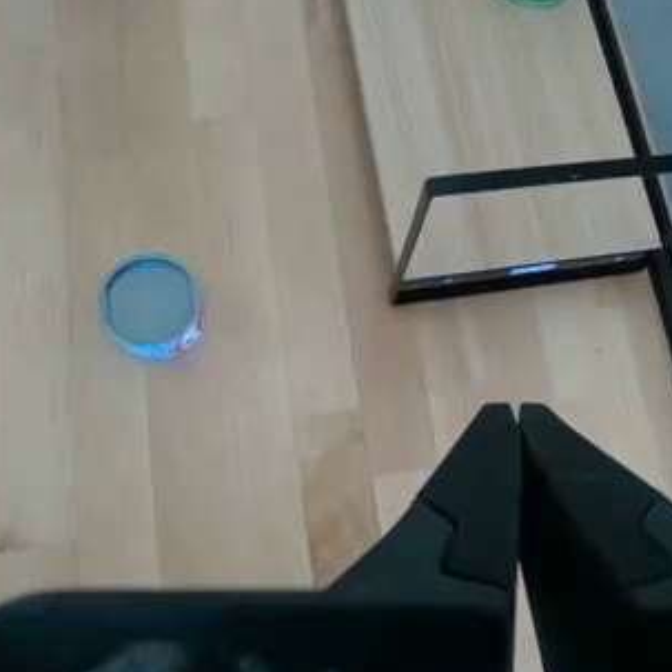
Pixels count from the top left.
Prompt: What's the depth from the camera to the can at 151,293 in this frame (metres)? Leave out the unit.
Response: 0.480

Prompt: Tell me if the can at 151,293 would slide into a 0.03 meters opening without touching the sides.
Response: No.

